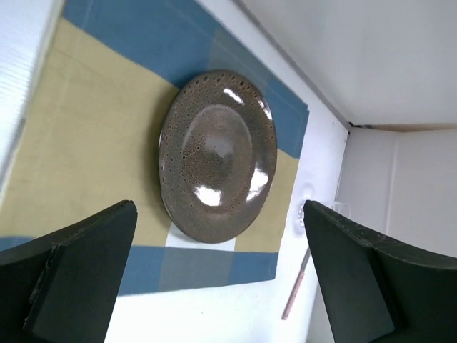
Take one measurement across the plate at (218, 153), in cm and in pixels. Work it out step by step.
Physical span ≈ 23.7 cm
Edges: (217, 71), (217, 242)
Span in pixels = 242 - 71 = 171 px
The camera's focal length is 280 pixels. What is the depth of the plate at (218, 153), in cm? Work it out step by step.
Depth = focal length · physical span / span in pixels = 280 · 23.7 / 171 = 38.8 cm
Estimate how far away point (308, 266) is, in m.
0.692
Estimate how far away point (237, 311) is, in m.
0.495
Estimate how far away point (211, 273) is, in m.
0.427
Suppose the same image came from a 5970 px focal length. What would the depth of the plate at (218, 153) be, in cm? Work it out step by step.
Depth = focal length · physical span / span in pixels = 5970 · 23.7 / 171 = 827.4 cm
